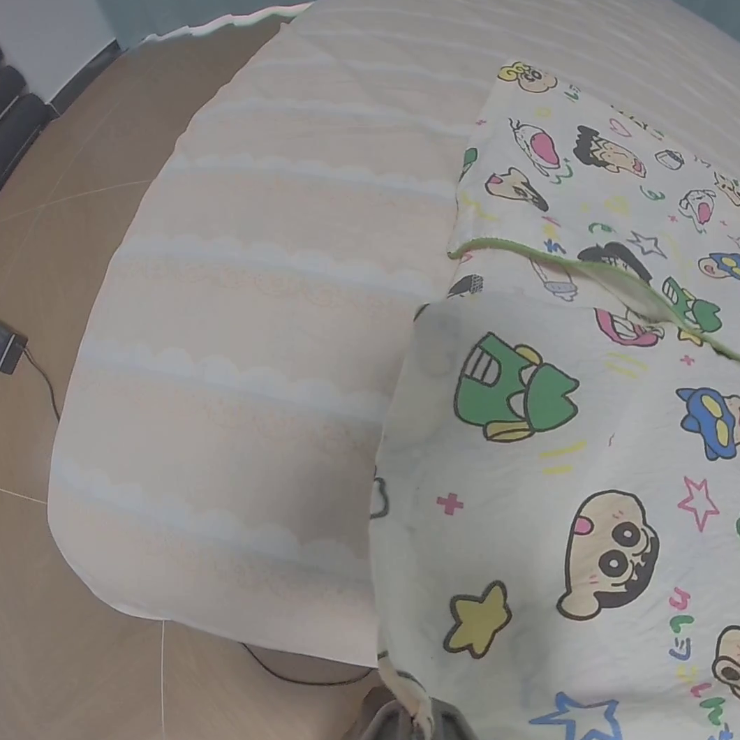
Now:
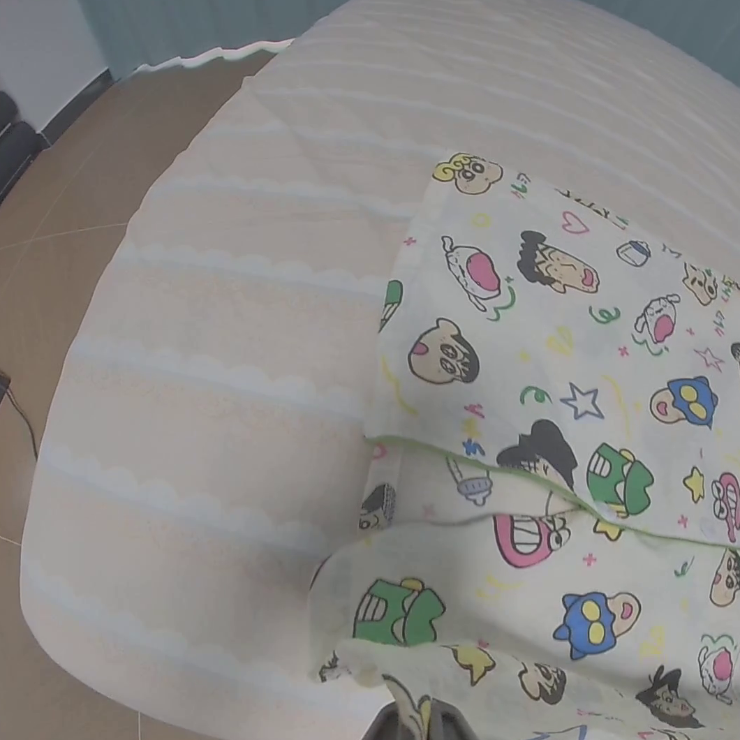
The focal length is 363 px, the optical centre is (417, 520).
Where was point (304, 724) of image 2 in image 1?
[366, 613]
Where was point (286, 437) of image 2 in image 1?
[354, 312]
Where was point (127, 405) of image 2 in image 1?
[183, 291]
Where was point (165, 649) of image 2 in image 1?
[215, 534]
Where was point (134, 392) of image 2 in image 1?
[190, 279]
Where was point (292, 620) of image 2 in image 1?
[360, 493]
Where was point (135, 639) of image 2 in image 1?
[181, 527]
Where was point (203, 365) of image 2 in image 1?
[265, 251]
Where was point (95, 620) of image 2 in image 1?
[135, 512]
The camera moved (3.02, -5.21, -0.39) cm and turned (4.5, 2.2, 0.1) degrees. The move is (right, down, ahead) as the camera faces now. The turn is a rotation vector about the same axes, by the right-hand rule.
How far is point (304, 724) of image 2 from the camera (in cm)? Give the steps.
Match in image 1: (366, 613)
Lens distortion: too large to triangulate
Depth ≈ 18.1 cm
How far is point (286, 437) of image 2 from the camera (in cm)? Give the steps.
Match in image 1: (354, 312)
Lens distortion: too large to triangulate
Depth ≈ 18.7 cm
